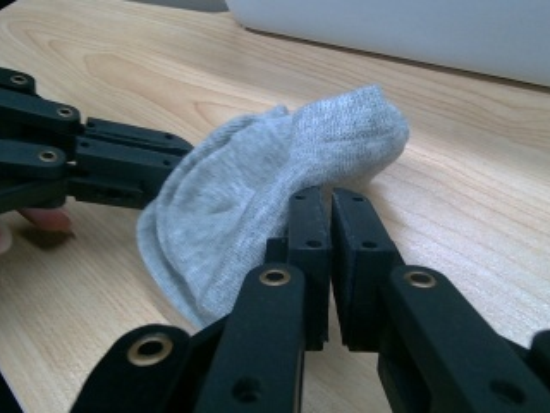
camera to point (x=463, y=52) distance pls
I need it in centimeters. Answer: about 16 cm
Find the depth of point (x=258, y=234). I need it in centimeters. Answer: about 9 cm
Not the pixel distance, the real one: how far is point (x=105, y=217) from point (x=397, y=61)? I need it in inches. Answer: about 6 in
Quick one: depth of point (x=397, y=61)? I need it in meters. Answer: about 0.19 m
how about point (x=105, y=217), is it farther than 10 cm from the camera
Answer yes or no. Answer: yes
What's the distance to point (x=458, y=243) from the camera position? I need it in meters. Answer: about 0.12 m
